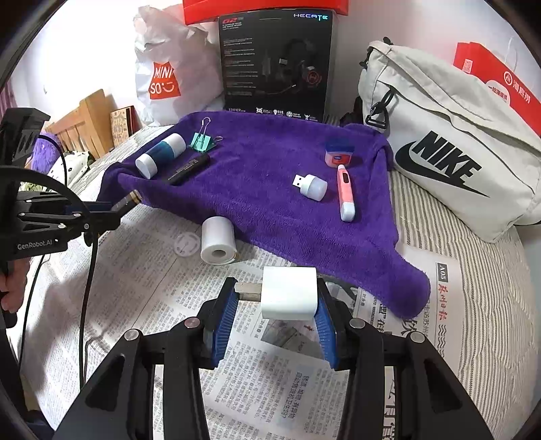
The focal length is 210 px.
What's the z-distance of the surface at <219, 405> from the camera? Measure in inches. A rough figure will do. Use a full sentence.
=> Seen from the camera, the surface at <219, 405> lies at a depth of 4 inches.
What's the z-distance of the surface at <375, 292> from the camera? Measure in inches. A rough figure will do. Use a full sentence.
=> Seen from the camera, the surface at <375, 292> lies at a depth of 6 inches.
What's the z-distance of the USB lamp @ <311, 185> from the camera? Measure in inches. A rough figure will do. Use a full sentence.
=> Seen from the camera, the USB lamp @ <311, 185> lies at a depth of 8 inches.
What's the z-distance of the surface at <250, 365> from the camera? Measure in inches. A rough figure will do. Use a full sentence.
=> Seen from the camera, the surface at <250, 365> lies at a depth of 5 inches.
What's the z-distance of the surface at <242, 253> from the camera? Measure in inches. A rough figure will do. Use a full sentence.
=> Seen from the camera, the surface at <242, 253> lies at a depth of 7 inches.
